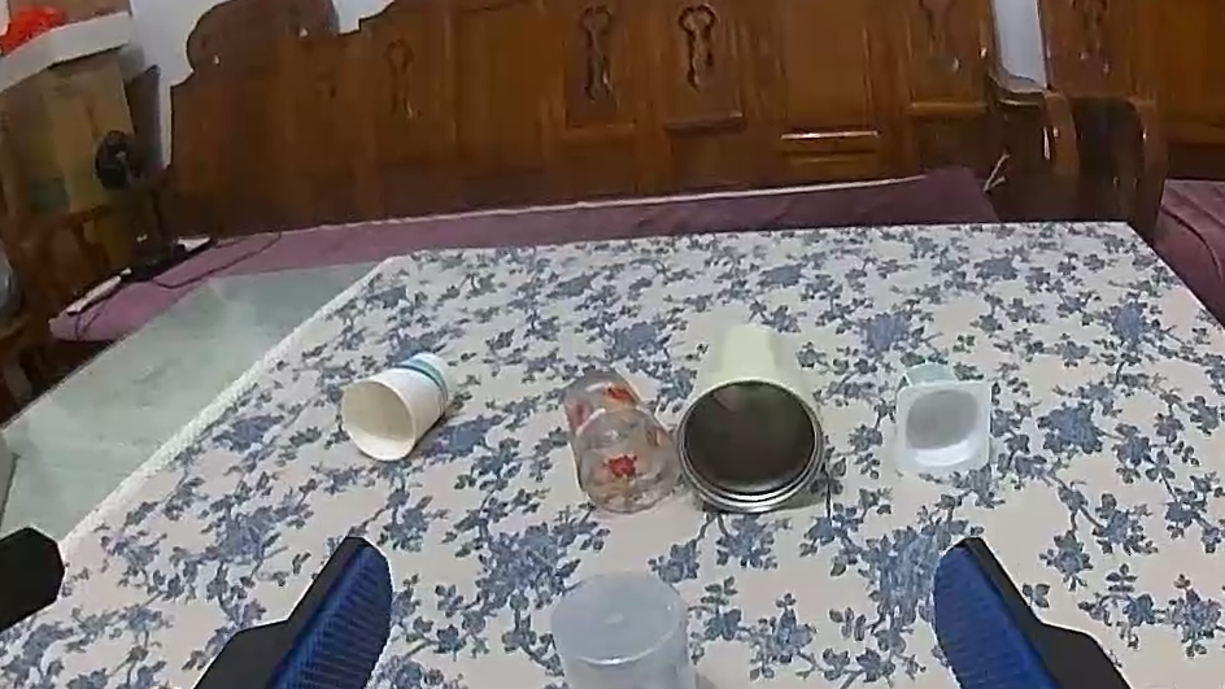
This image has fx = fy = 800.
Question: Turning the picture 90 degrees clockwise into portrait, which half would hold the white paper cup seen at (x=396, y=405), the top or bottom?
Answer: Top.

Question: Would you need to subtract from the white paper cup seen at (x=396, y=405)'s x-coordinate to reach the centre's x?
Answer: No.

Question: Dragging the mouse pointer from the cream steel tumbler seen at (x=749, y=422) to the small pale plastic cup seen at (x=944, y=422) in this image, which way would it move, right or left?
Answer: Right.

